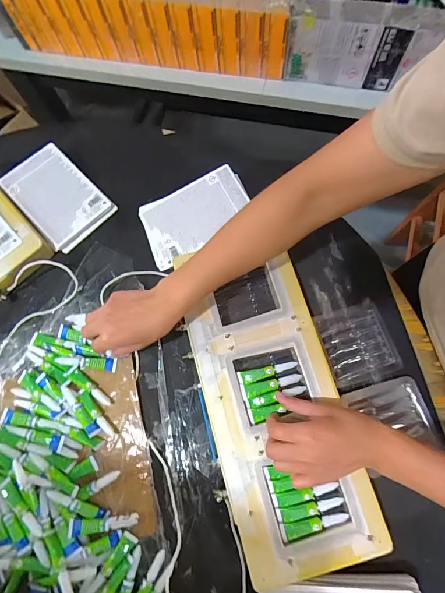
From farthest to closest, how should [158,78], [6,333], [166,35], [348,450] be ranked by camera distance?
[158,78] → [166,35] → [6,333] → [348,450]

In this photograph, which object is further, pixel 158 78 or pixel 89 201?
pixel 158 78

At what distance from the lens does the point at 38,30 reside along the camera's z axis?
61.6cm

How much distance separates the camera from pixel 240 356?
0.45 m

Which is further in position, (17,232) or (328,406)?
(17,232)

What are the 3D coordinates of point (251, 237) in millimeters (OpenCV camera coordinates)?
(34, -68, 385)

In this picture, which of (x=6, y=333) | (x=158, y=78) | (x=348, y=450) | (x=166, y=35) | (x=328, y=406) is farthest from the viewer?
(x=158, y=78)

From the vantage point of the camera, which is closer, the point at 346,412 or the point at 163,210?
the point at 346,412

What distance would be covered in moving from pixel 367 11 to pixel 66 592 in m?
0.86

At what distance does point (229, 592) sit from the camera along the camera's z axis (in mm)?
401

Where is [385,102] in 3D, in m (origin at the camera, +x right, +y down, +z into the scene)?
(0.132, -0.157, 0.266)

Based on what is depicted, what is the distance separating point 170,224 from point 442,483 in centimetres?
47.0

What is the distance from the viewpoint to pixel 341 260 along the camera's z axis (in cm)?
51.8

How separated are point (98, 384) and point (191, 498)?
20.0 centimetres

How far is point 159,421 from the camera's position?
46.3 centimetres

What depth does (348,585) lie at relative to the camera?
376 millimetres

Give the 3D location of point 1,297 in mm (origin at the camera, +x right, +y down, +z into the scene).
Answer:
(-338, 2, 504)

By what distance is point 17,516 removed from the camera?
405 mm

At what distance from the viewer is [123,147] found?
612 mm

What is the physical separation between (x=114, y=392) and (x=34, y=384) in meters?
0.11

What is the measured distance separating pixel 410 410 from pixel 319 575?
0.741 ft

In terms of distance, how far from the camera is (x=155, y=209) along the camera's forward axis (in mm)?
544

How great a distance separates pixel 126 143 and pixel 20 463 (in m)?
0.54
